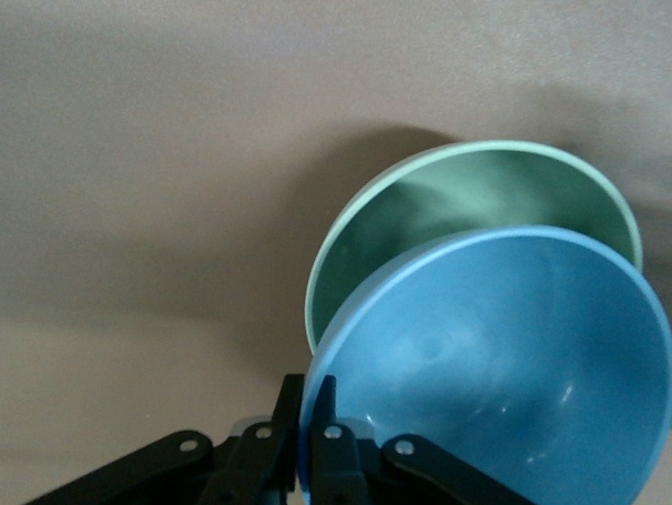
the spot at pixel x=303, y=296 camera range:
22.9 cm.
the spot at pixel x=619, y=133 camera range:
20.0 cm.
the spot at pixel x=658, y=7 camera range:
17.9 cm.
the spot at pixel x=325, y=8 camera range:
17.2 cm.
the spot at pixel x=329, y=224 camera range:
21.2 cm.
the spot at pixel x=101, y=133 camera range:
18.8 cm.
